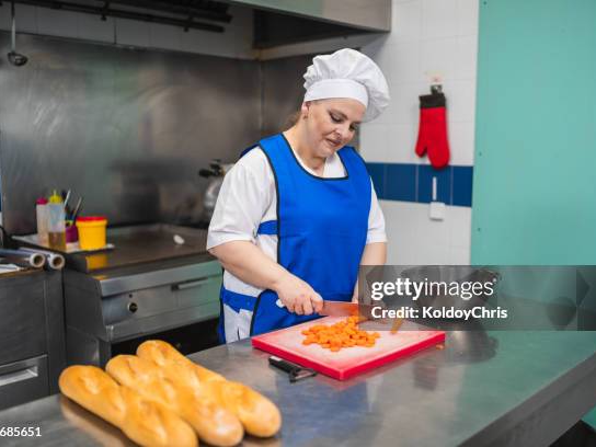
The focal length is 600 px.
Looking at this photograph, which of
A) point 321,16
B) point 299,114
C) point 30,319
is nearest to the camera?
point 299,114

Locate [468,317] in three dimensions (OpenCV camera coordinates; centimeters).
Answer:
(52, 29, 184)

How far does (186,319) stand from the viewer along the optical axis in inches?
115

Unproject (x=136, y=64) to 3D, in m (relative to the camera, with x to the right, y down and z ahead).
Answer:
(-0.94, -0.93, 3.51)

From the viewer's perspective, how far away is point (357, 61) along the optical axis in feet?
6.25

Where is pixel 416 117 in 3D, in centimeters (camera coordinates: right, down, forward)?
(66, -59, 338)

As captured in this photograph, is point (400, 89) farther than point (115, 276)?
Yes

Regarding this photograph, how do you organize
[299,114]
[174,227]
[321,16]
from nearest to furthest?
1. [299,114]
2. [321,16]
3. [174,227]

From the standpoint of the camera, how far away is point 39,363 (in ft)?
8.68

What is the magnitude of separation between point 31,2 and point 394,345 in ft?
8.33

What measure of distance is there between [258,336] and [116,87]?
227cm

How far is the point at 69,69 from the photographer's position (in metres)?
3.22

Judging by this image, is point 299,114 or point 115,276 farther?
point 115,276

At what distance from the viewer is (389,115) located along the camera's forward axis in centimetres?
352

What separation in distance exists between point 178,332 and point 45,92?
55.9 inches

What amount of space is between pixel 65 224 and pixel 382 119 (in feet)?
6.09

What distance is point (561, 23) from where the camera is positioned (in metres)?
2.78

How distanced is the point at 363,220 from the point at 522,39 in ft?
4.80

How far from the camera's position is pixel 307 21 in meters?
3.88

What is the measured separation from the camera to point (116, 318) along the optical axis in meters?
2.62

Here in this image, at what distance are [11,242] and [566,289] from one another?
2.67 metres

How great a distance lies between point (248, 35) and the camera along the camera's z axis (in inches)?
162

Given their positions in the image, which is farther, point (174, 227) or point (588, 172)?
point (174, 227)
